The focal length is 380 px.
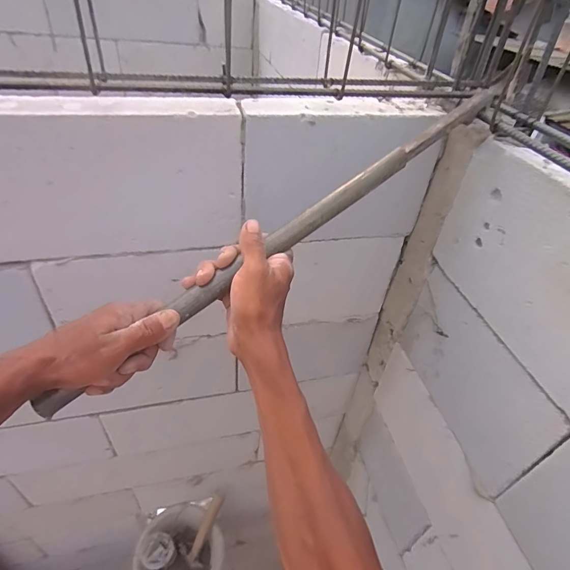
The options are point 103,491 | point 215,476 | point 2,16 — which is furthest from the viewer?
point 2,16

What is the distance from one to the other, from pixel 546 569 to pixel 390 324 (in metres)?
0.42

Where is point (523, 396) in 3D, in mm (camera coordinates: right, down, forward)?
(293, 136, 464)

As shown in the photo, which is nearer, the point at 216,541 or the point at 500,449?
the point at 500,449

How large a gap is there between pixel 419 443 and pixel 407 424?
42 millimetres

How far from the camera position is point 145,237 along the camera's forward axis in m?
0.56

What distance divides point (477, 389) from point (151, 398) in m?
0.63

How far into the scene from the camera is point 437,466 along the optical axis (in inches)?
25.79

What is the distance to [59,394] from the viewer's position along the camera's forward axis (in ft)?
1.21

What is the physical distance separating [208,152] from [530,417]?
0.52 meters

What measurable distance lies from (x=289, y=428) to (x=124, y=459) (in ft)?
2.54

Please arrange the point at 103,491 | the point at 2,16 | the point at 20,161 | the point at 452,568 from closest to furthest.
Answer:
the point at 20,161 → the point at 452,568 → the point at 103,491 → the point at 2,16

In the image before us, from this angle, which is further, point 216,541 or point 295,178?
point 216,541

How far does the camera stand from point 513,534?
498mm

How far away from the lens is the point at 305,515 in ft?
1.06

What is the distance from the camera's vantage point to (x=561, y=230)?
400mm

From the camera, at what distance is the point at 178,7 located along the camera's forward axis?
60.92 inches

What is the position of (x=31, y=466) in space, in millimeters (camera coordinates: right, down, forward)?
(-557, 399, 832)

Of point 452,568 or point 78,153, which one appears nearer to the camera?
point 78,153

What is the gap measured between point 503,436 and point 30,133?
0.69 metres

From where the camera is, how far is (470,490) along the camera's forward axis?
0.57m

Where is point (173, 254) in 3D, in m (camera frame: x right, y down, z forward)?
(-0.172, -0.047, 0.583)

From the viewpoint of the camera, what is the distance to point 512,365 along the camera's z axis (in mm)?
477
